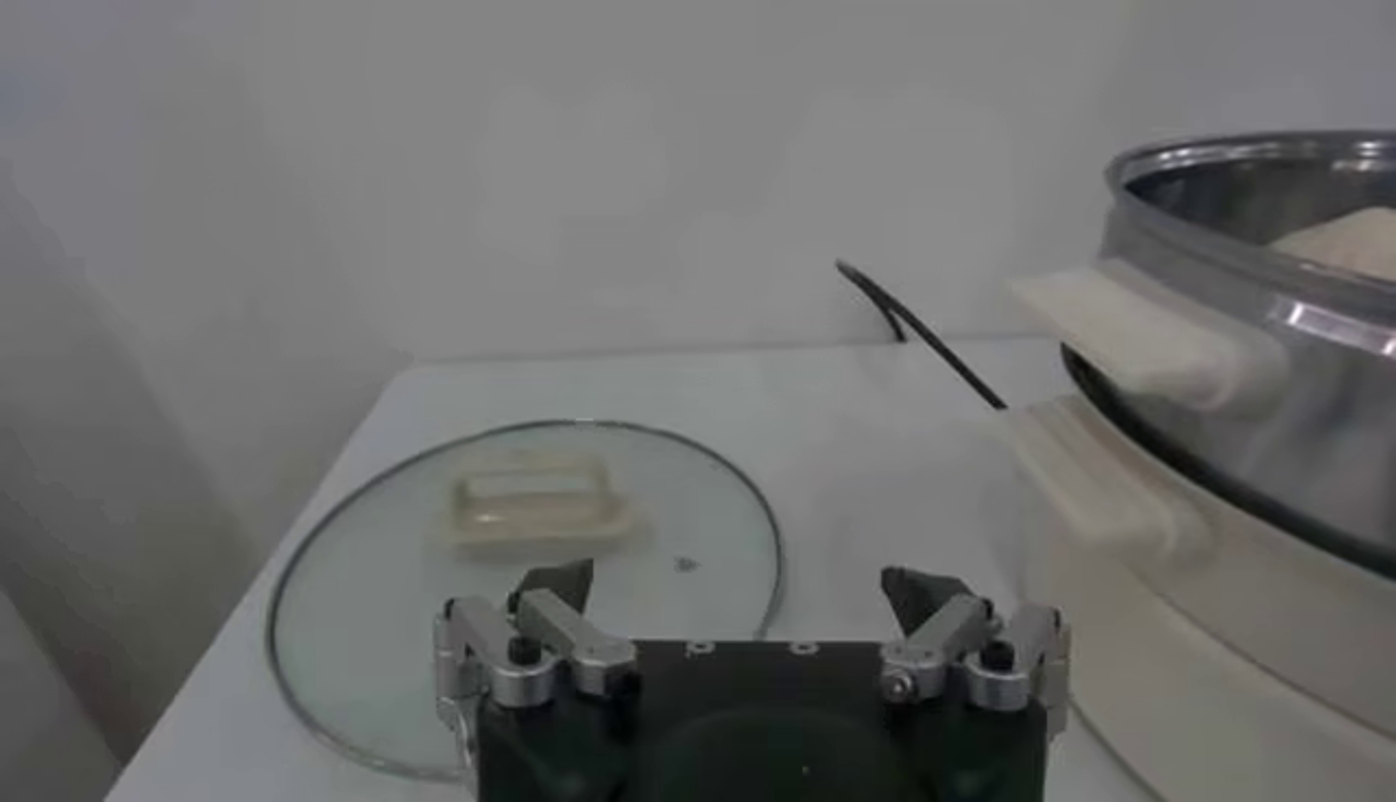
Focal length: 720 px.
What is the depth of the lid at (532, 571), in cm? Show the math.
True size ≈ 28.2 cm
Opposite edges: (282, 688), (741, 475)
Size in pixels = √((741 - 282)² + (688 - 475)²) = 506 px
Distance = focal length × true size / size in pixels = 720 × 28.2 / 506 = 40.1 cm
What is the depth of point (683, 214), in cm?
59.0
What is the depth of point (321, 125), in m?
0.54
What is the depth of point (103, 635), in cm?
76.9
